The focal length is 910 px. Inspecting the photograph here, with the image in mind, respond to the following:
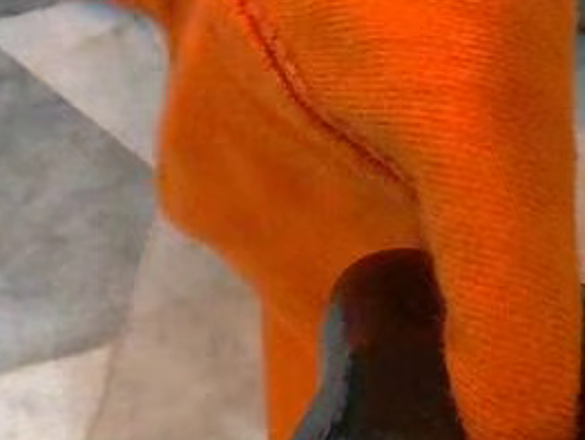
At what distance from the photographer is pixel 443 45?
7.1 centimetres

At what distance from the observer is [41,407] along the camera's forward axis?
79.9cm

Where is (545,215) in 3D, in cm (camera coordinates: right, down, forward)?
(1.9, 0.0, 6.5)

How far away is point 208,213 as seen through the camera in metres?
0.135

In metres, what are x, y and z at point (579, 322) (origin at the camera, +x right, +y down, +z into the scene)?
(0.021, 0.008, 0.065)

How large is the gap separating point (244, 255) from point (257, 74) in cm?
4.9

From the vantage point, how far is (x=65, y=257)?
0.887 m

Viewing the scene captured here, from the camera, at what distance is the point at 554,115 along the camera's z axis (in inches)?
2.73

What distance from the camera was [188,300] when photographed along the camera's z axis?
0.850 m

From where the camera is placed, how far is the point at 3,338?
2.762 feet

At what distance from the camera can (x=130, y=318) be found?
84.3 cm

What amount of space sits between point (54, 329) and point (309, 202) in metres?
0.772

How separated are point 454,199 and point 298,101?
0.025 meters

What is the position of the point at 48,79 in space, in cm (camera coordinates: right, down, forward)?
(-25.7, -15.0, 101.5)

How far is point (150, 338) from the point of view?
830mm
